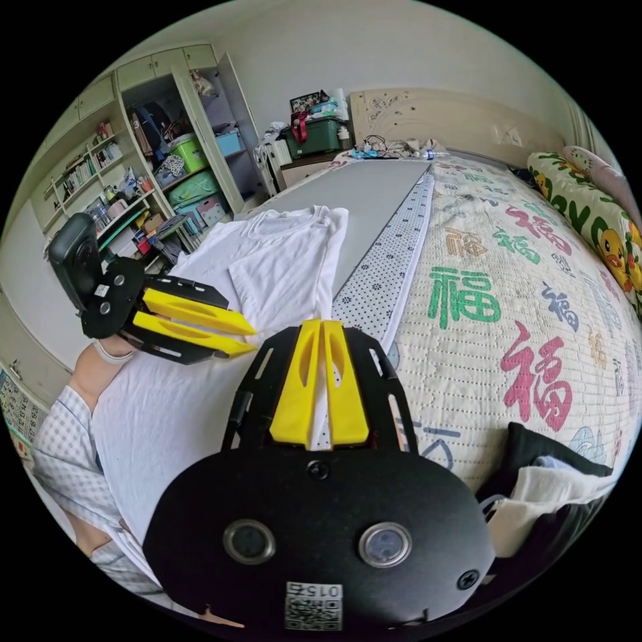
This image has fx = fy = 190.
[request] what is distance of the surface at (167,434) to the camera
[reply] 21.1 cm or so.
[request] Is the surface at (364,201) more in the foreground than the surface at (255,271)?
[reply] Nope
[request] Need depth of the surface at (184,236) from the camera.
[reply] Its depth is about 194.6 cm.
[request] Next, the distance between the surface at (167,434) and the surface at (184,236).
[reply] 267.7 cm or so.
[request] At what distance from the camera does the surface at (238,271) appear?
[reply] Its depth is about 40.8 cm.
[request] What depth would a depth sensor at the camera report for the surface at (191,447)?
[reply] 19.5 cm from the camera.
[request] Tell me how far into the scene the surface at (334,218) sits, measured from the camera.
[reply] It's 41.8 cm away.
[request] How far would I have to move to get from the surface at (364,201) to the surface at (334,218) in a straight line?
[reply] That's roughly 19.9 cm.
